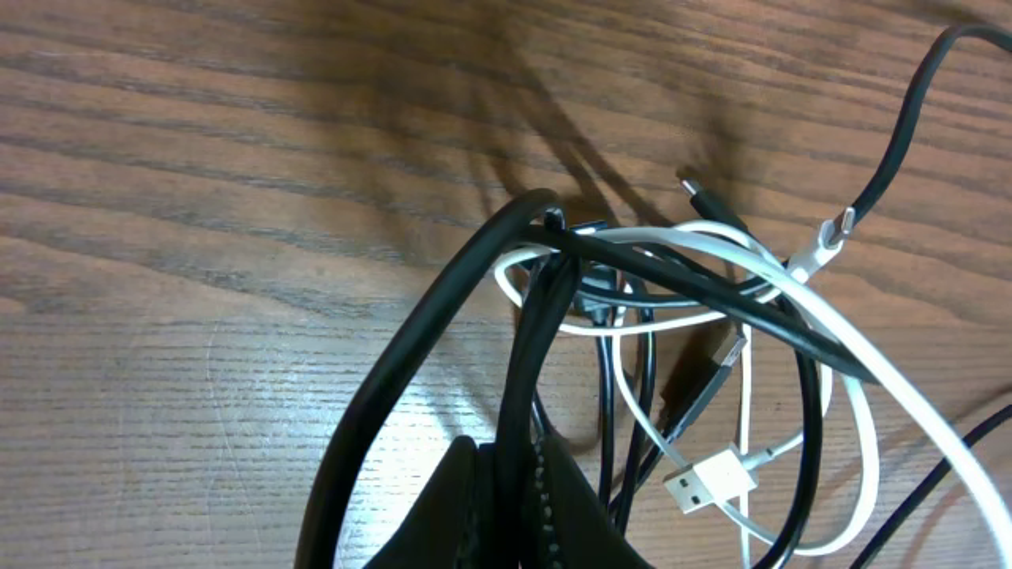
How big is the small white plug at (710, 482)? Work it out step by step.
True span: about 2.6 cm
Opposite edges: (675, 499), (744, 466)
Span in pixels = sqrt((744 - 675)^2 + (499 - 466)^2) = 76 px
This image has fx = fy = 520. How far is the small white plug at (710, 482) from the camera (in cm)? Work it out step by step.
Depth = focal length * true span / span in pixels = 520 * 2.6 / 76 = 17.8 cm
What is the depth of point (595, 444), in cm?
19.4
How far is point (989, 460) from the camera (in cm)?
24.6
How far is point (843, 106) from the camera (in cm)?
18.2
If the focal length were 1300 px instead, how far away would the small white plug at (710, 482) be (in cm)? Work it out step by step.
Depth = focal length * true span / span in pixels = 1300 * 2.6 / 76 = 44.5 cm
